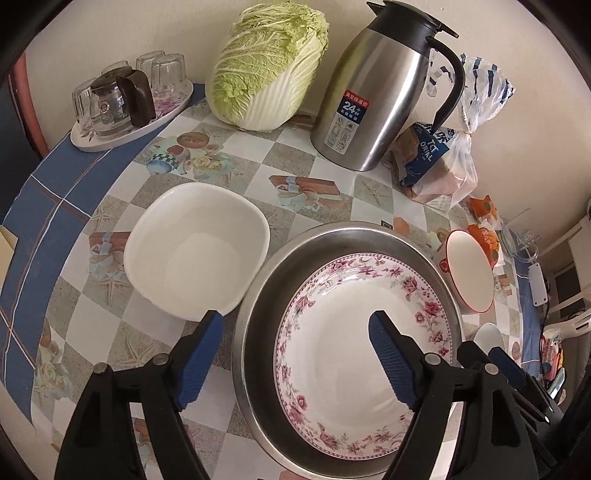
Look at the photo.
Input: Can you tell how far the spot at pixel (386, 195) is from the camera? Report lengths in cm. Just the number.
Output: 31.9
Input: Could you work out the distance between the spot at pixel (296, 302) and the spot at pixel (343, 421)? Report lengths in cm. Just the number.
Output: 11.2
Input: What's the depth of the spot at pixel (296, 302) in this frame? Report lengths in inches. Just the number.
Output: 6.3
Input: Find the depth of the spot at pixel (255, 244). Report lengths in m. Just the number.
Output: 0.179
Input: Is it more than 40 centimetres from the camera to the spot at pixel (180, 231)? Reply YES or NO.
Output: NO
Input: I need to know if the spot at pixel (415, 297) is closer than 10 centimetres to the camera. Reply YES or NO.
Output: NO
